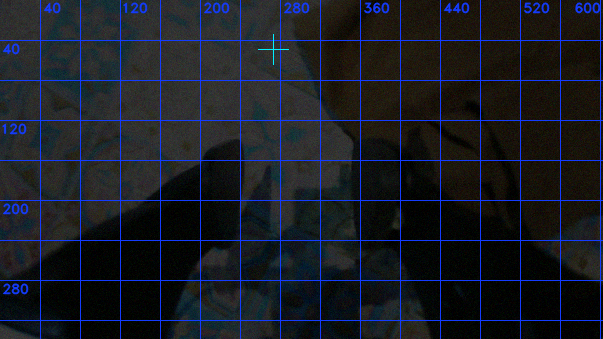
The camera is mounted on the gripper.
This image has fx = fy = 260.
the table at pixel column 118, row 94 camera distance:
21 centimeters
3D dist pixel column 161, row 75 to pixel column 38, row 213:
16 centimeters
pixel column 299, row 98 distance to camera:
20 centimeters
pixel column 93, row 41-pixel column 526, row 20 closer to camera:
Pixel column 526, row 20
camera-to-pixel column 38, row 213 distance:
22 centimeters
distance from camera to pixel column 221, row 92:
20 centimeters
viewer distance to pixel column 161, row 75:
21 centimeters
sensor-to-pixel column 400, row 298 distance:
18 centimeters
